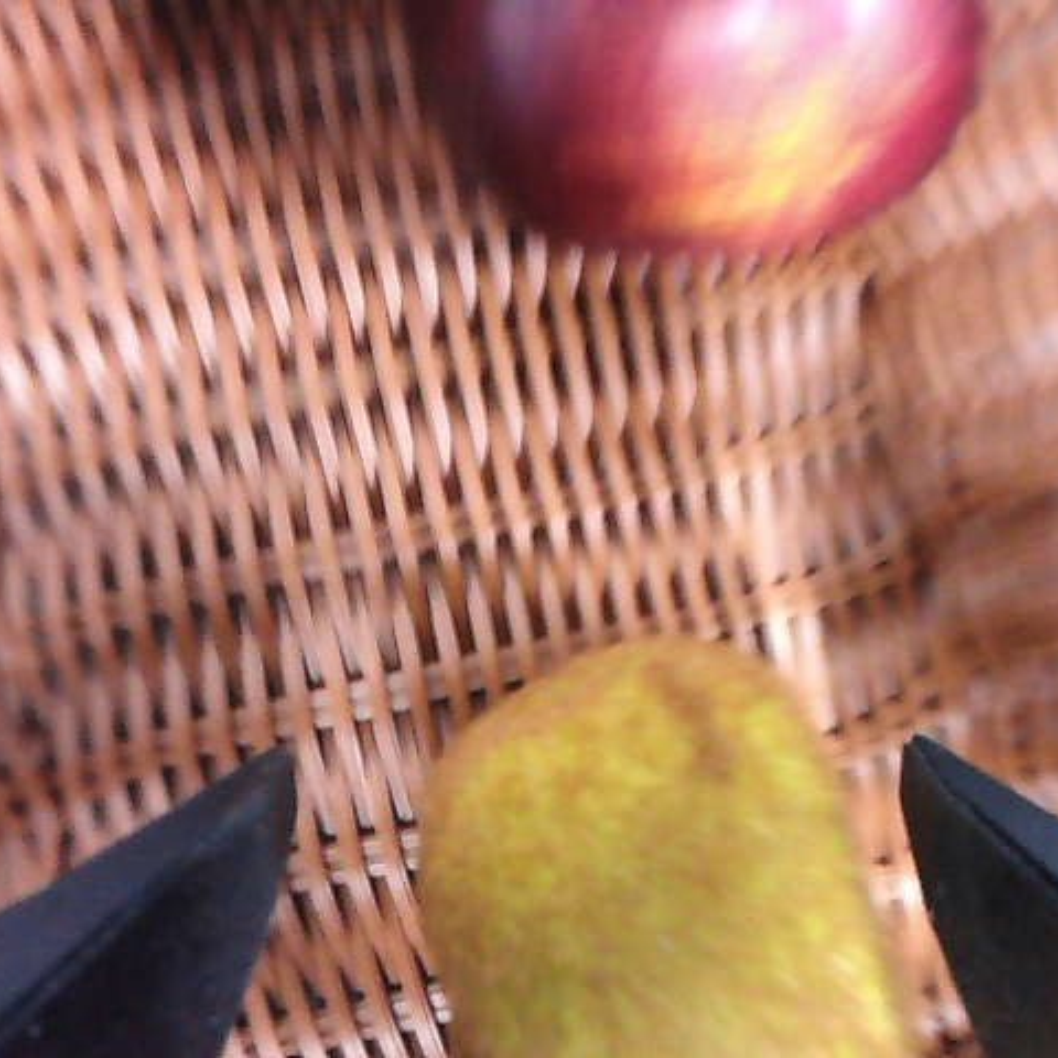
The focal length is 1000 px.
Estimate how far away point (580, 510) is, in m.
0.148
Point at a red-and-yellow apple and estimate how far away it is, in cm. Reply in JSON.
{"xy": [697, 100], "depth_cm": 10.2}
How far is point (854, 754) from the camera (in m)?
0.151
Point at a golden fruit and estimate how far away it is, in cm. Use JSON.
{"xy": [653, 860], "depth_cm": 9.9}
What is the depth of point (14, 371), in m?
0.140
